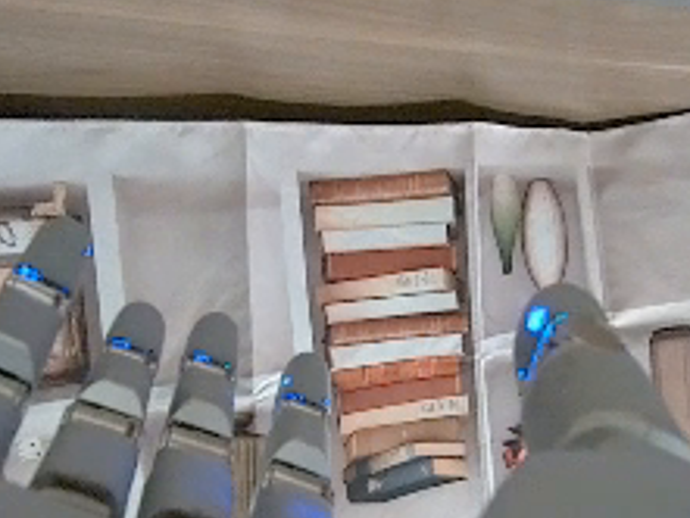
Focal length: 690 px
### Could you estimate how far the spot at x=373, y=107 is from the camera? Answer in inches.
24.2 inches from the camera.

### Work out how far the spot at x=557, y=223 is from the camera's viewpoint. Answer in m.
It's about 0.691 metres away.

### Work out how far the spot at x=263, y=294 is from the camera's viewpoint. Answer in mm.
It's 532 millimetres away.

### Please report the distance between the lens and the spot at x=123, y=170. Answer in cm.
Approximately 50.3 centimetres.

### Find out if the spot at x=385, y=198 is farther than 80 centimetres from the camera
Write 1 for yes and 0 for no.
0

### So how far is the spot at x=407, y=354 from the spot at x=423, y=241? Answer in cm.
Somewhere around 9.1 centimetres.

